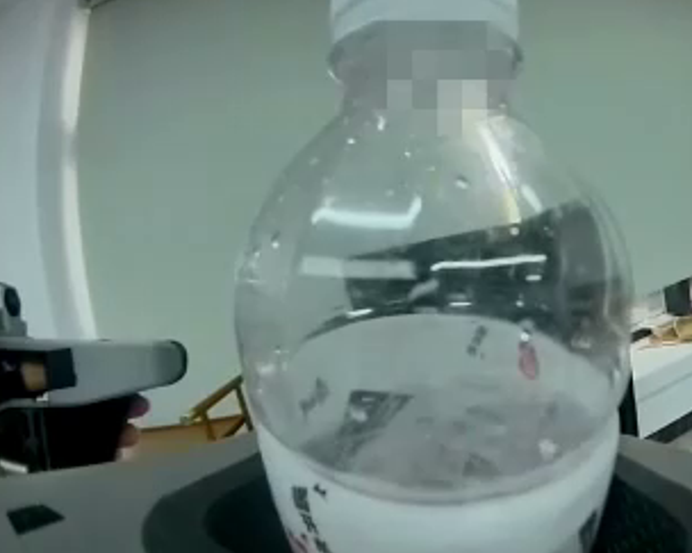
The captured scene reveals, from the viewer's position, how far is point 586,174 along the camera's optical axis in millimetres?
1152

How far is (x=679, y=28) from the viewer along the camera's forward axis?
3.401 feet

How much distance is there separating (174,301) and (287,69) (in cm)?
99.6

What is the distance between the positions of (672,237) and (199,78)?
224.3 centimetres

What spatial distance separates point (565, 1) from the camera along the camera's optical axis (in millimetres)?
1106

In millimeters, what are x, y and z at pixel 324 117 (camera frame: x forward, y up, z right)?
(1250, 599, -103)

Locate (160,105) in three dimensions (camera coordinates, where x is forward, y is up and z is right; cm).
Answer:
(131.6, 67.2, -79.9)

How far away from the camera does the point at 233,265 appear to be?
131.6 centimetres

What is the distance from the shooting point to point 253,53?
1.264m

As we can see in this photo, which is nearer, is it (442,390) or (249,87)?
(442,390)

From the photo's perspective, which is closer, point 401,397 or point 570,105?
point 401,397

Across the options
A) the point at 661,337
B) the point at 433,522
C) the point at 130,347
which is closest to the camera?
the point at 433,522

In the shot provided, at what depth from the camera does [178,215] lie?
4.351ft

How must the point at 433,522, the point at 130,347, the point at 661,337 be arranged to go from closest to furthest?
the point at 433,522
the point at 130,347
the point at 661,337

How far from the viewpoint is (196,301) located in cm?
133.6

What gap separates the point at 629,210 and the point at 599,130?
39.0 centimetres

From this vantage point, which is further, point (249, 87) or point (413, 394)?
point (249, 87)

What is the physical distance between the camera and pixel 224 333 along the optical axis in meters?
1.333

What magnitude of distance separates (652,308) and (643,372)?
1.689 ft

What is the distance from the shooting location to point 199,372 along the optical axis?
1.351 metres

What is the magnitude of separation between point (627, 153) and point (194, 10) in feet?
6.749

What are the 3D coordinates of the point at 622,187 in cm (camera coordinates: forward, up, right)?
(114.0, 38.3, 118.7)

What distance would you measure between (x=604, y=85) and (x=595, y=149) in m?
0.345
